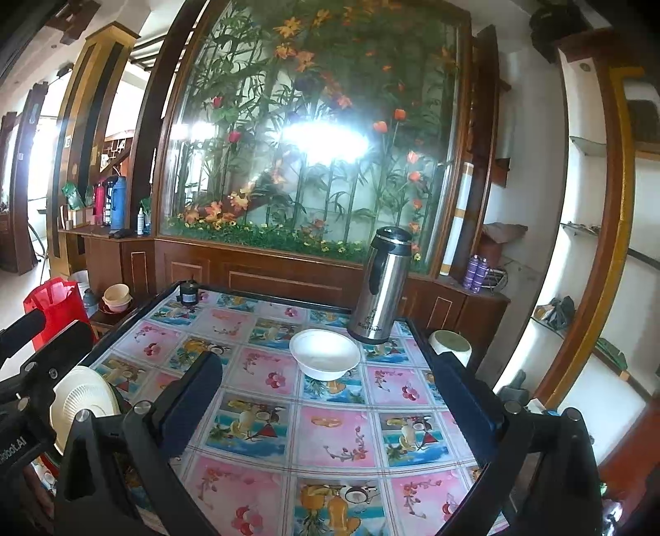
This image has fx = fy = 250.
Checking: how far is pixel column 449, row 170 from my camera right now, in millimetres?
1351 millimetres.
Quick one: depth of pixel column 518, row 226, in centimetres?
135 centimetres.
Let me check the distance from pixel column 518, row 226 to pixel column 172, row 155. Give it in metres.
2.30 metres.
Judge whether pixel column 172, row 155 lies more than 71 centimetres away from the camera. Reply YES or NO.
YES.
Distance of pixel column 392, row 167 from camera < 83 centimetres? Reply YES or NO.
NO.
